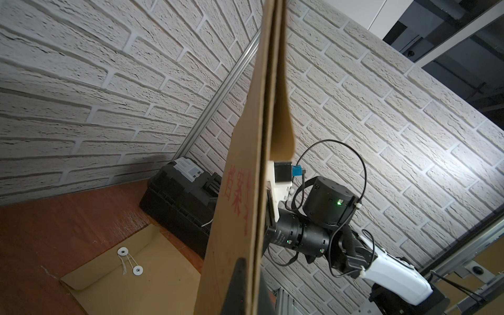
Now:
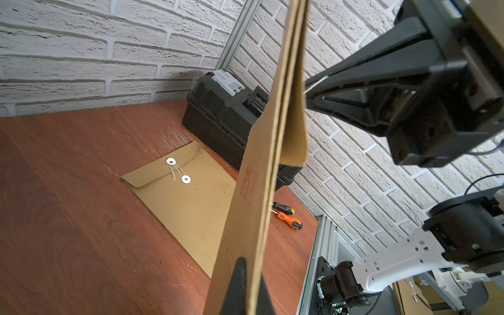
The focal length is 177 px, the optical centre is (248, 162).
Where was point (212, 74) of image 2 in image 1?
[174, 163]
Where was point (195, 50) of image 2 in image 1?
[160, 140]
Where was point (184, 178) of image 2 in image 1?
[136, 269]
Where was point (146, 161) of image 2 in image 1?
[94, 255]
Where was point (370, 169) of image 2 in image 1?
hidden
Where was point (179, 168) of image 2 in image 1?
[131, 257]
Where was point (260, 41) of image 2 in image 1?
[217, 135]
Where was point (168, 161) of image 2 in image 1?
[120, 252]
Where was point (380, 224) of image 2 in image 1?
[329, 292]
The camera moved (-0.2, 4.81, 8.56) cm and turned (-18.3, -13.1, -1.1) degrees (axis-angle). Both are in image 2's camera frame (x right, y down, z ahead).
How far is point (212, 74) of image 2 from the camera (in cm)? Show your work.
In image 1: (174, 163)
Lens distortion: small, but non-square pixels can throw off triangulation
Depth by eye: about 53.1 cm
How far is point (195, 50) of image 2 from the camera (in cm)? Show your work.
In image 1: (160, 140)
Lens distortion: small, but non-square pixels can throw off triangulation
Depth by eye: about 59.7 cm
